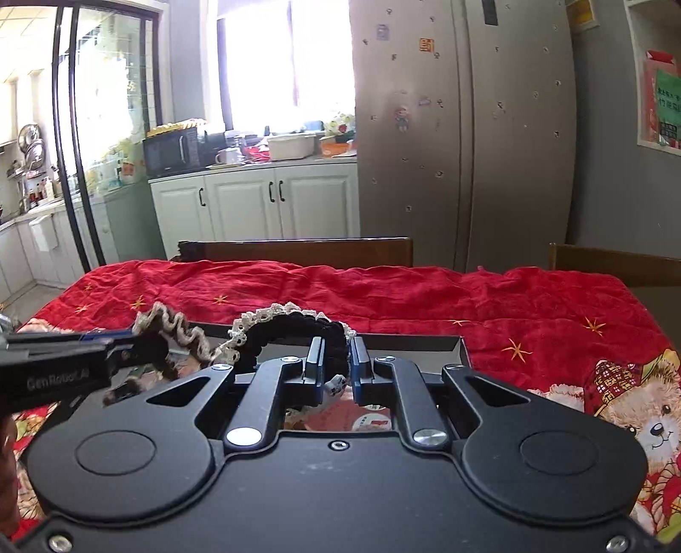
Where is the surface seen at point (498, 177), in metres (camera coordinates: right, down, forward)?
(0.621, -0.353, 1.086)

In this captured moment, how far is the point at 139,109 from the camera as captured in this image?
5.627ft

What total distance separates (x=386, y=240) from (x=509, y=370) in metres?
0.309

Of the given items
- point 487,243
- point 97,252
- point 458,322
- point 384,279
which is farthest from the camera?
point 97,252

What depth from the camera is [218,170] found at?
1647mm

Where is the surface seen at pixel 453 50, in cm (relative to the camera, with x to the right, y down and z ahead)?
(42.4, -80.2, 91.0)

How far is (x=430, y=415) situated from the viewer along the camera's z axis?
2.49 inches

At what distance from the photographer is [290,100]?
186.3 centimetres

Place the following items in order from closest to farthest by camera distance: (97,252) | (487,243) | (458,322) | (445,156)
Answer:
(458,322) → (445,156) → (487,243) → (97,252)

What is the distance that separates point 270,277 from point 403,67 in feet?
3.238

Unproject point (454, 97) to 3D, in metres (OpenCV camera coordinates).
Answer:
(0.427, -0.629, 0.995)

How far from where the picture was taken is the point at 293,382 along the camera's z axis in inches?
3.45

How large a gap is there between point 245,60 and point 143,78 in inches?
30.40

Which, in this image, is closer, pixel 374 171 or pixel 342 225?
pixel 374 171

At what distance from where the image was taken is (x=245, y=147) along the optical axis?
1788 millimetres

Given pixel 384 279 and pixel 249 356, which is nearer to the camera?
pixel 249 356

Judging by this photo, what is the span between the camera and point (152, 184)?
5.759 feet

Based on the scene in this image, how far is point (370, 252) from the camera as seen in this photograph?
520mm

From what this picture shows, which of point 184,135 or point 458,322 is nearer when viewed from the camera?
point 458,322

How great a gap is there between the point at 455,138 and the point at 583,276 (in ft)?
2.826

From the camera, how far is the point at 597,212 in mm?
939

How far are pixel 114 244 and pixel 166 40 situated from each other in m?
1.543

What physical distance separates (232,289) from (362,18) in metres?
1.106
